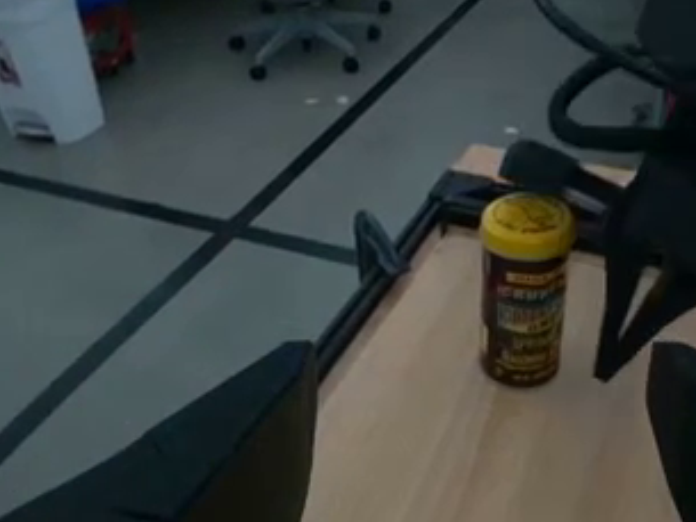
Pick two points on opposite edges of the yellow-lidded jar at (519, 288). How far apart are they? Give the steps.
True span ≈ 4.5 cm
Edge pixels: (482, 288), (564, 288)
Span in the image = 564 - 482 = 82 px
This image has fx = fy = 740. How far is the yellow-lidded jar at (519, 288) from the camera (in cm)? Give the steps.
Depth = focal length * true span / span in the image = 740 * 4.5 / 82 = 40.6 cm
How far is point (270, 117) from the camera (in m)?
2.842
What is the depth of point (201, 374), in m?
1.745
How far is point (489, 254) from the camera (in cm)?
39.9
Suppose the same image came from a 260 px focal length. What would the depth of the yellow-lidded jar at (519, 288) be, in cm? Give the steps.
Depth = focal length * true span / span in the image = 260 * 4.5 / 82 = 14.3 cm
